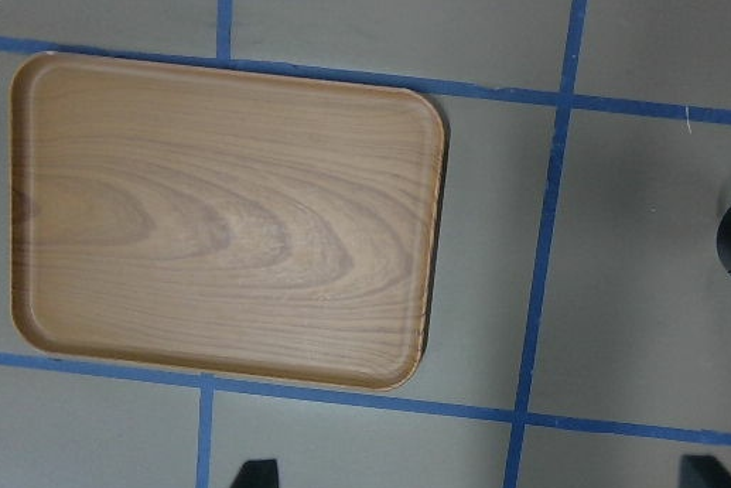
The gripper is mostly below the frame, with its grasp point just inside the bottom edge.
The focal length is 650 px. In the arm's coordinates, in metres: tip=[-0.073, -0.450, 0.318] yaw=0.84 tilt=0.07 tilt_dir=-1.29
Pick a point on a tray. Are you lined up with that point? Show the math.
Tray: pixel (224, 222)
Where the gripper would land: (458, 241)
Error right in the image ≈ -0.173 m
Error up in the image ≈ 0.014 m
Image right, in the arm's axes = (cos(yaw), sin(yaw)) = (cos(0.84), sin(0.84)) = (0.667, 0.745)
Image up, in the arm's axes = (-sin(yaw), cos(yaw)) = (-0.745, 0.667)
Move = error right × image right + error up × image up = -0.173 × (0.667, 0.745) + 0.014 × (-0.745, 0.667) = (-0.126, -0.120) m
New position = tip + move = (-0.073, -0.450) + (-0.126, -0.120) = (-0.199, -0.570) m
Length of the move = √((-0.126)² + (-0.120)²) = 0.174 m
Lined up (within 0.02 m)? 0.174 ≥ 0.02, so no
